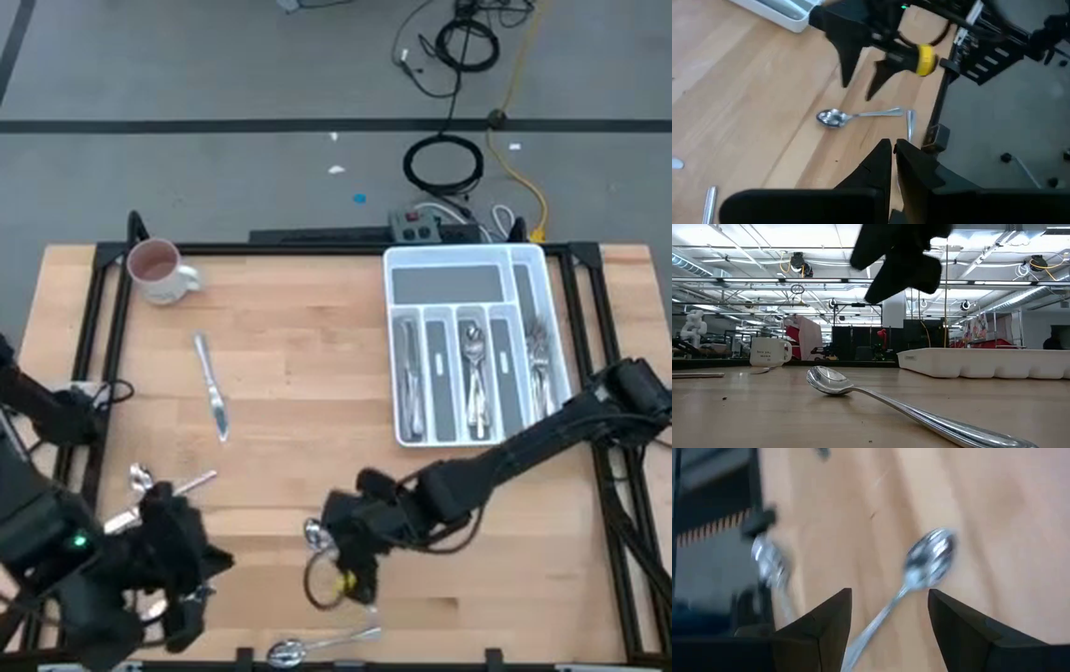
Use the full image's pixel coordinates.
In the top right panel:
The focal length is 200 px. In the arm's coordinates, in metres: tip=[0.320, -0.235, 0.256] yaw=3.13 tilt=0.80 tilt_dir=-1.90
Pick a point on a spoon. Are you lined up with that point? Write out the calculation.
Spoon: at (835, 116)
Going straight down, the gripper lands at: (832, 182)
Gap right in the picture ~ -0.005 m
Gap up in the picture ~ 0.115 m
Picture right, in the arm's axes = (cos(yaw), sin(yaw)) = (cos(3.13), sin(3.13)) = (-1.000, 0.012)
Picture up, in the arm's axes = (-sin(yaw), cos(yaw)) = (-0.012, -1.000)
Move = gap right * picture right + gap up * picture up = -0.005 * (-1.000, 0.012) + 0.115 * (-0.012, -1.000) = (0.004, -0.115) m
Goal = tip + move = (0.320, -0.235) + (0.004, -0.115) = (0.324, -0.350) m
Length of the move = sqrt(0.004**2 + (-0.115)**2) = 0.115 m
Lined up (within 0.02 m)? 0.115 >= 0.02, so no
